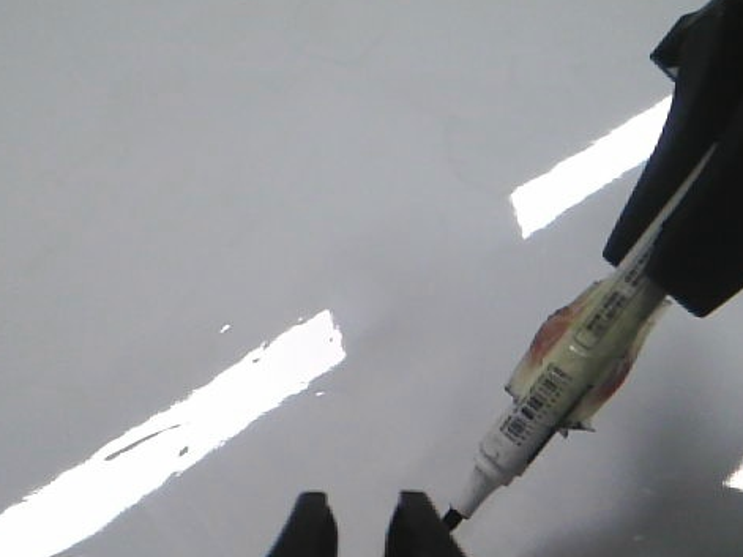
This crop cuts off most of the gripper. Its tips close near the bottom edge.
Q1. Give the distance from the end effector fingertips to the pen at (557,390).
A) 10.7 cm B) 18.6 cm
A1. A) 10.7 cm

